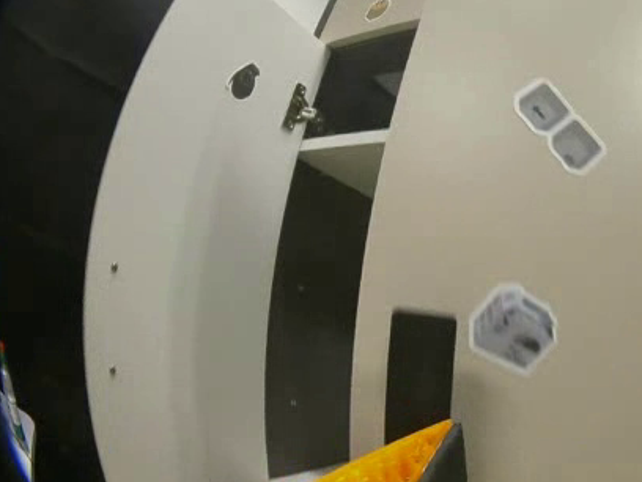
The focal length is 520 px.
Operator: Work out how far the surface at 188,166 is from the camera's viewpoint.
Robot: 50.4 cm
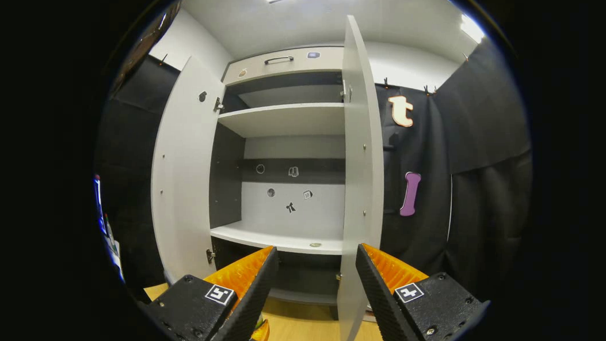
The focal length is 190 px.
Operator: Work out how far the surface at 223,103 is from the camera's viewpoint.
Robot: 63.8 cm
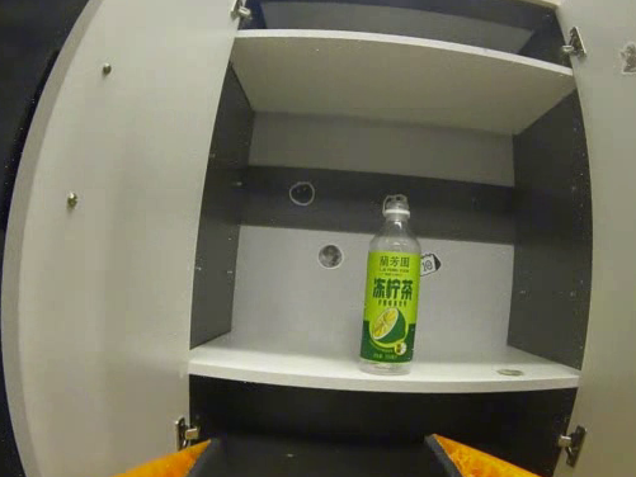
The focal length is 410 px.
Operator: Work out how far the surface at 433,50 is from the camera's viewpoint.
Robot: 45.1 cm
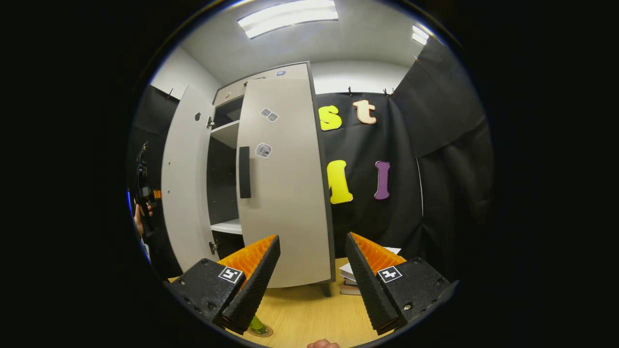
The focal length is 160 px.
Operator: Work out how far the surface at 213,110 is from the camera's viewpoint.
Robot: 57.0 cm
